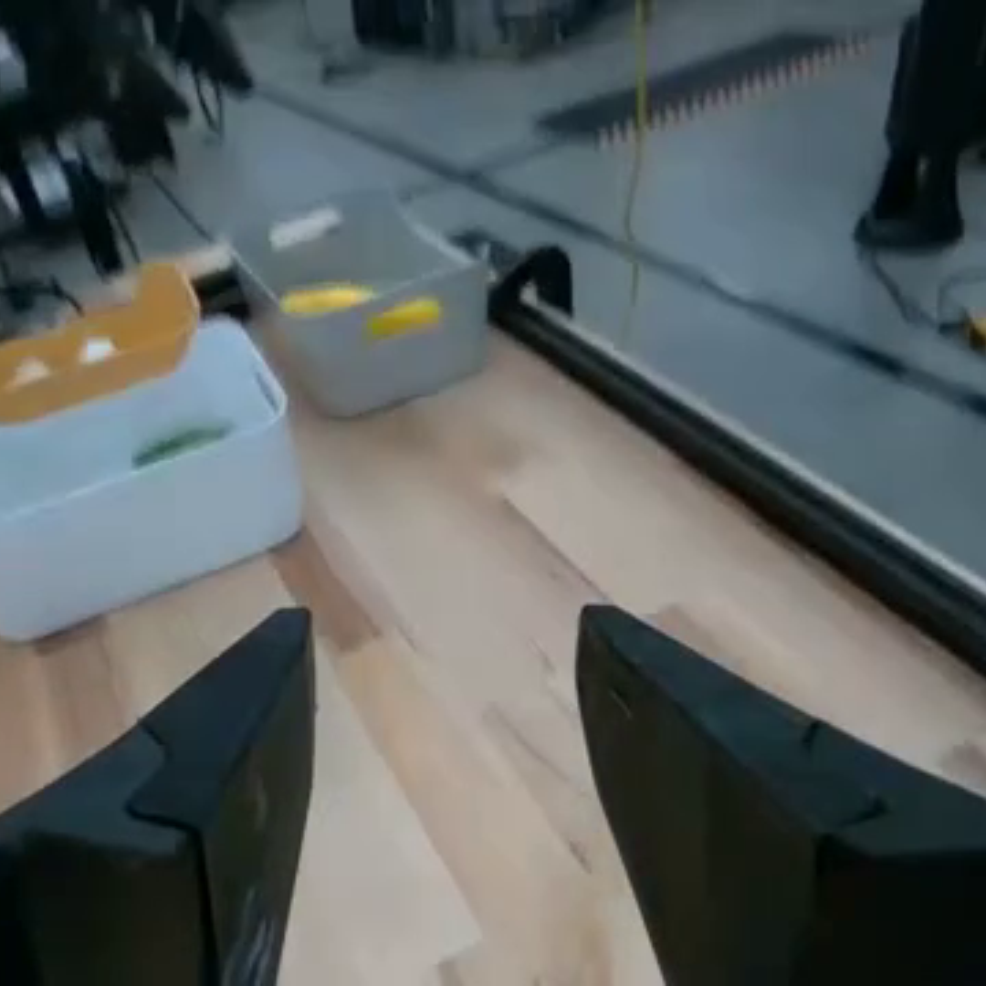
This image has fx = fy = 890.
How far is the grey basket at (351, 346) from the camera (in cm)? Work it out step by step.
Actual size ≈ 13.7 cm
Opposite edges: (274, 328), (483, 264)
Size in pixels = sqrt((483 - 274)^2 + (328 - 264)^2) = 219 px
Distance = focal length * actual size / size in pixels = 890 * 13.7 / 219 = 55.7 cm
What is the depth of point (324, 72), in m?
4.988
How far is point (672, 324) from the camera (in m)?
2.258
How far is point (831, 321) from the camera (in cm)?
214.2
